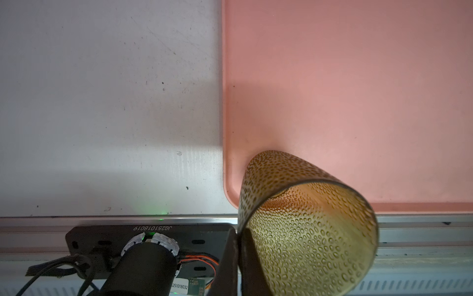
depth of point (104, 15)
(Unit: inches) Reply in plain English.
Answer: The z-distance from the camera to point (104, 15) is 5.6 inches.
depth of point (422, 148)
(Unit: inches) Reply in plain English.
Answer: The z-distance from the camera to point (422, 148) is 7.1 inches.
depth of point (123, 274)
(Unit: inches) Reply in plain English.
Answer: The z-distance from the camera to point (123, 274) is 6.0 inches.
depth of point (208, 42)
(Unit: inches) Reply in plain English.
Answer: The z-distance from the camera to point (208, 42) is 5.9 inches.
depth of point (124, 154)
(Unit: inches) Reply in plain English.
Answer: The z-distance from the camera to point (124, 154) is 7.0 inches.
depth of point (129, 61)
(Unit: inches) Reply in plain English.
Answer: The z-distance from the camera to point (129, 61) is 6.0 inches.
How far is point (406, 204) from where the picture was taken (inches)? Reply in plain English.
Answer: Point (406, 204) lies at roughly 7.9 inches from the camera.
